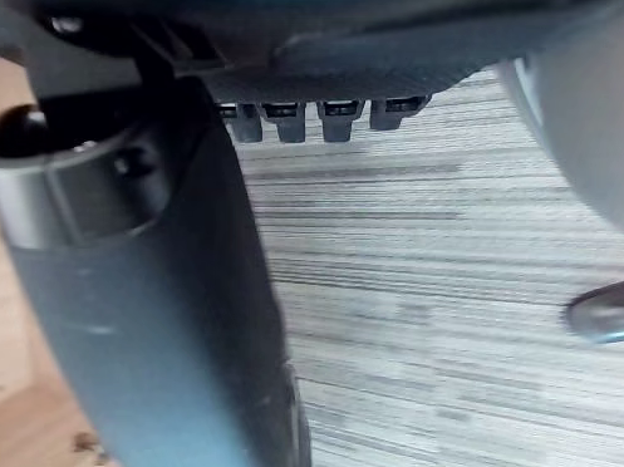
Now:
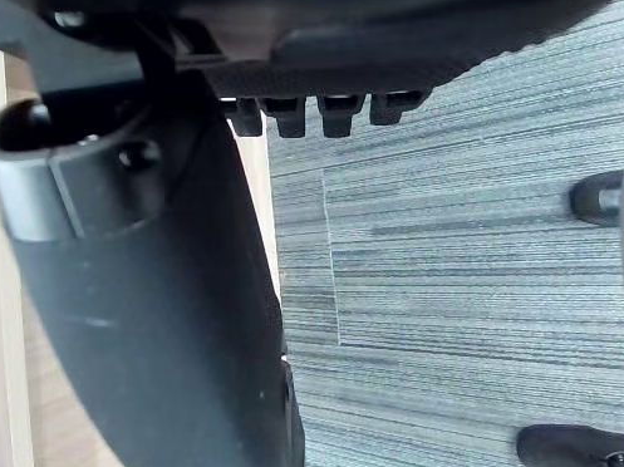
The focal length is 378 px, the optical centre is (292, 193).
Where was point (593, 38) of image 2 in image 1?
hidden
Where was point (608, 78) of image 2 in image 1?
hidden
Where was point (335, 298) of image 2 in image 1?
hidden
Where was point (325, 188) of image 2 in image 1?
hidden
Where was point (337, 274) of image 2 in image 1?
hidden
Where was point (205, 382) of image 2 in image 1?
on the gripper
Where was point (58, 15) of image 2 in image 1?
on the gripper
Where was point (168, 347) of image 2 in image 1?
on the gripper
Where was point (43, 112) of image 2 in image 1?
on the gripper
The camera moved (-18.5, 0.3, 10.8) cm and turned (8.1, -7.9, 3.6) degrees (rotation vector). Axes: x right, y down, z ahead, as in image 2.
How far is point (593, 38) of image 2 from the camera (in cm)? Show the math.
In image 1: hidden, so can't triangulate
Depth: about 48.8 cm
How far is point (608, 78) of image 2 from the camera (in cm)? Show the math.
In image 1: hidden, so can't triangulate
Depth: about 48.0 cm
